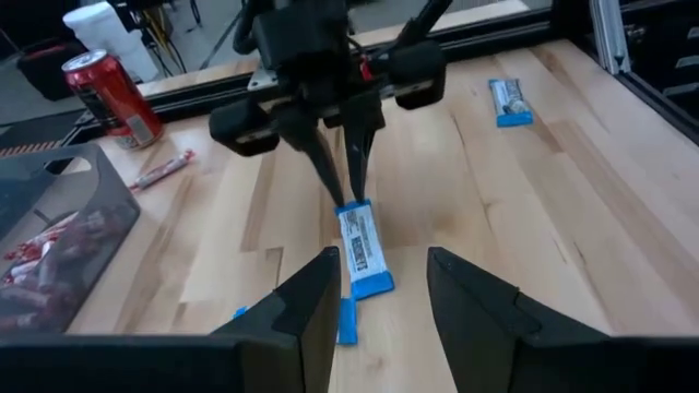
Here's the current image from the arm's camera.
How far does the hand have to reach forward to get level with the bar seen at (x=366, y=268)?
That'd be 14.0 cm.
The gripper should point straight at the bar seen at (x=366, y=268). How far must it move in each in-plane direction?
Move 0.0 cm to the left and 8.6 cm down to align with the bar seen at (x=366, y=268).
